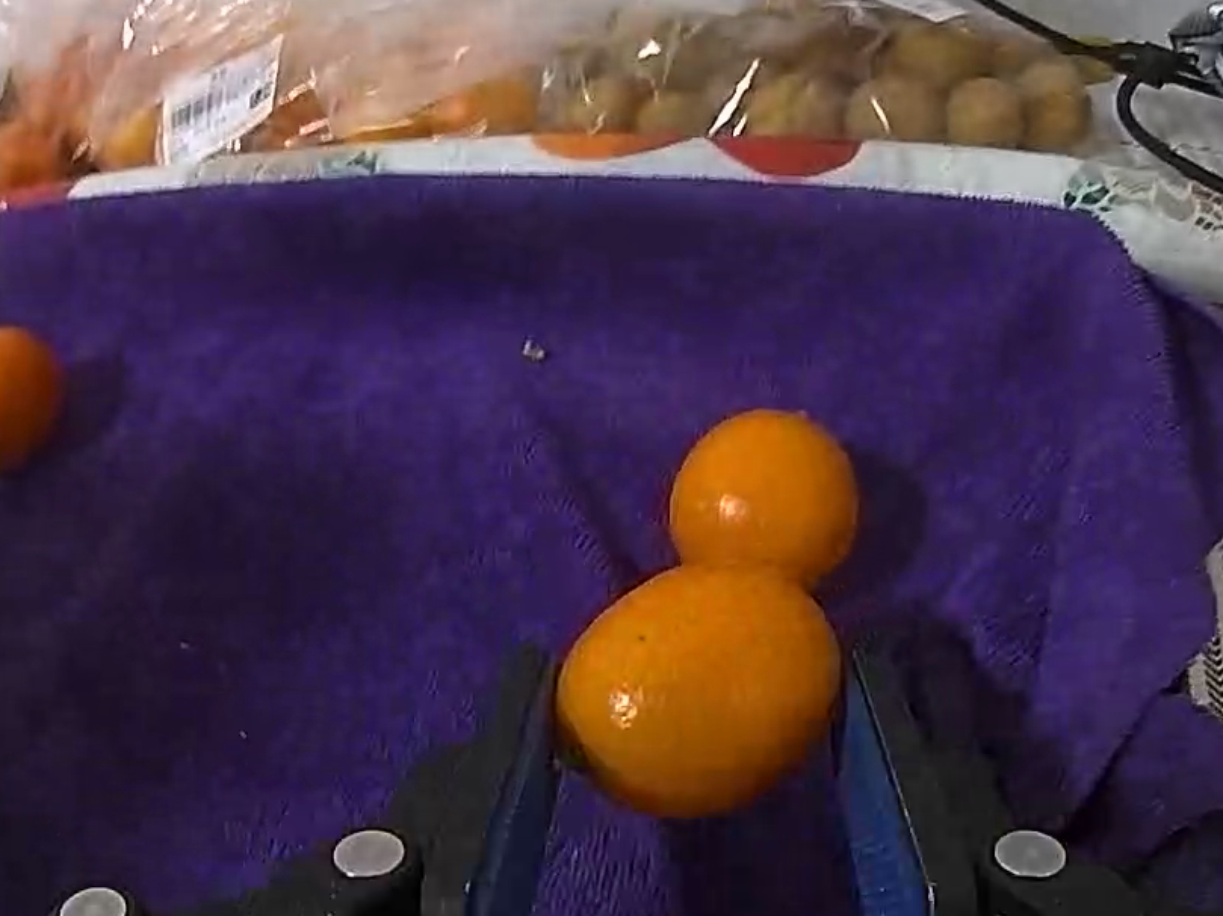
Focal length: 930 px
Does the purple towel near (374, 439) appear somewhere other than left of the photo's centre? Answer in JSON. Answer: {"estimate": "no"}
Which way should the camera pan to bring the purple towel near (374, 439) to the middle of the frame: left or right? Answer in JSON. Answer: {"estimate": "left"}
